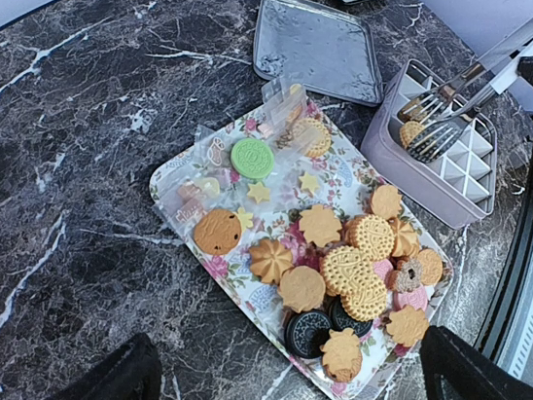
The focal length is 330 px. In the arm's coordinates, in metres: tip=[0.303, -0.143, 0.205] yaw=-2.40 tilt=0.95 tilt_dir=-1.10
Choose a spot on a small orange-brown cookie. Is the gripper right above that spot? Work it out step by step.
Small orange-brown cookie: at (218, 230)
Where the gripper would land: (210, 342)
Gap right in the image: about 0.000 m
Gap up in the image: about 0.098 m
Image right, in the arm's axes = (cos(yaw), sin(yaw)) = (cos(-2.40), sin(-2.40)) = (-0.737, -0.675)
Image up, in the arm's axes = (-sin(yaw), cos(yaw)) = (0.675, -0.737)
Move = gap right * image right + gap up * image up = 0.000 * (-0.737, -0.675) + 0.098 * (0.675, -0.737) = (0.066, -0.072) m
New position = tip + move = (0.303, -0.143) + (0.066, -0.072) = (0.369, -0.215) m
Length of the move = sqrt(0.066^2 + (-0.072)^2) = 0.098 m
Lined up (within 0.02 m)? 0.098 >= 0.02, so no
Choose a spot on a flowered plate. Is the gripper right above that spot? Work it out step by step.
Flowered plate: at (347, 178)
Where the gripper would land: (210, 342)
Gap right in the image: about 0.140 m
Gap up in the image: about 0.175 m
Image right, in the arm's axes = (cos(yaw), sin(yaw)) = (cos(-2.40), sin(-2.40)) = (-0.737, -0.675)
Image up, in the arm's axes = (-sin(yaw), cos(yaw)) = (0.675, -0.737)
Move = gap right * image right + gap up * image up = 0.140 * (-0.737, -0.675) + 0.175 * (0.675, -0.737) = (0.015, -0.223) m
New position = tip + move = (0.303, -0.143) + (0.015, -0.223) = (0.318, -0.366) m
Length of the move = sqrt(0.015^2 + (-0.223)^2) = 0.224 m
Lined up (within 0.02 m)? 0.224 >= 0.02, so no
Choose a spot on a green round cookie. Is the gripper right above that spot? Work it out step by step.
Green round cookie: at (252, 155)
Where the gripper would land: (210, 342)
Gap right in the image: about 0.028 m
Gap up in the image: about 0.178 m
Image right, in the arm's axes = (cos(yaw), sin(yaw)) = (cos(-2.40), sin(-2.40)) = (-0.737, -0.675)
Image up, in the arm's axes = (-sin(yaw), cos(yaw)) = (0.675, -0.737)
Move = gap right * image right + gap up * image up = 0.028 * (-0.737, -0.675) + 0.178 * (0.675, -0.737) = (0.100, -0.150) m
New position = tip + move = (0.303, -0.143) + (0.100, -0.150) = (0.403, -0.293) m
Length of the move = sqrt(0.100^2 + (-0.150)^2) = 0.180 m
Lined up (within 0.02 m)? 0.180 >= 0.02, so no
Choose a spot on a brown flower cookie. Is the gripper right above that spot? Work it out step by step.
Brown flower cookie: at (302, 285)
Where the gripper would land: (210, 342)
Gap right in the image: about 0.074 m
Gap up in the image: about 0.051 m
Image right, in the arm's axes = (cos(yaw), sin(yaw)) = (cos(-2.40), sin(-2.40)) = (-0.737, -0.675)
Image up, in the arm's axes = (-sin(yaw), cos(yaw)) = (0.675, -0.737)
Move = gap right * image right + gap up * image up = 0.074 * (-0.737, -0.675) + 0.051 * (0.675, -0.737) = (-0.020, -0.088) m
New position = tip + move = (0.303, -0.143) + (-0.020, -0.088) = (0.283, -0.231) m
Length of the move = sqrt((-0.020)^2 + (-0.088)^2) = 0.090 m
Lined up (within 0.02 m)? 0.090 >= 0.02, so no
